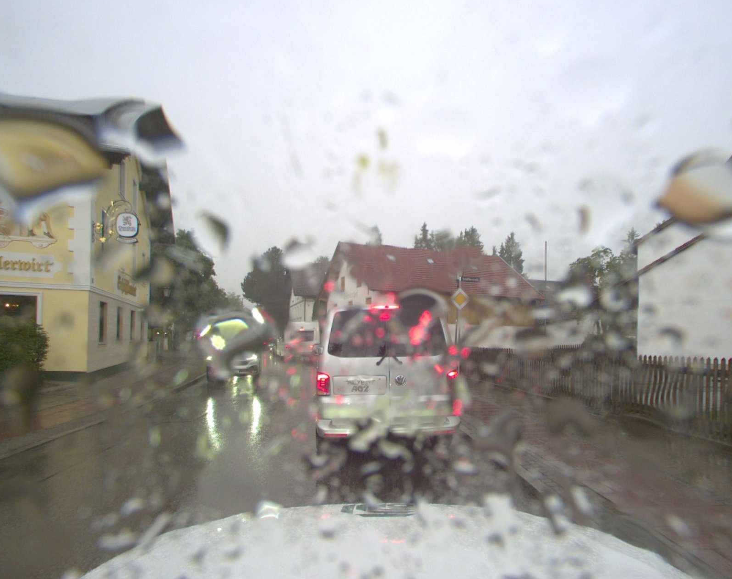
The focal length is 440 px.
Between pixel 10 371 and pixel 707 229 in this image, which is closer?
pixel 10 371

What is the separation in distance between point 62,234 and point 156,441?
955cm

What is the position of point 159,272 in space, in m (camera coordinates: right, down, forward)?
(-15.04, -1.07, 32.78)

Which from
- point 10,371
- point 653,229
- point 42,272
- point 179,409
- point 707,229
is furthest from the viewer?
point 653,229

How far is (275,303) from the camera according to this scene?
76503 mm

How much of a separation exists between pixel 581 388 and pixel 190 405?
27.3 ft

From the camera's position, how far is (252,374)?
16.5 meters

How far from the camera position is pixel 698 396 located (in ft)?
18.3

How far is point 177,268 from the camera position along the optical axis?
28968 millimetres

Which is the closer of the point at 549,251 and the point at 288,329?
the point at 549,251

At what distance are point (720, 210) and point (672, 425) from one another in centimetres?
487

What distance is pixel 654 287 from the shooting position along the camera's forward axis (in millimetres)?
19956

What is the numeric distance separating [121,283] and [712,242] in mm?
23813

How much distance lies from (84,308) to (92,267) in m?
1.27

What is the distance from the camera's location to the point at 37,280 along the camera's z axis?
511 inches

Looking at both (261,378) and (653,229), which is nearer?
(261,378)

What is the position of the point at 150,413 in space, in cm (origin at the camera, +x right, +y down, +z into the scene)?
(-469, 267, 950)

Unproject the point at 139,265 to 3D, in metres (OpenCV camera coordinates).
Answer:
(-10.91, -1.09, 21.78)

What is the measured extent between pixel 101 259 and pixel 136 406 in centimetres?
662

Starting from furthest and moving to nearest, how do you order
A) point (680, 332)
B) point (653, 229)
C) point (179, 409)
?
point (653, 229) > point (680, 332) > point (179, 409)

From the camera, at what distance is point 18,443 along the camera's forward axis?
669 centimetres

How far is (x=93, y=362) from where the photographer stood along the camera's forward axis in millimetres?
13592

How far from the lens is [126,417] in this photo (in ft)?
29.1
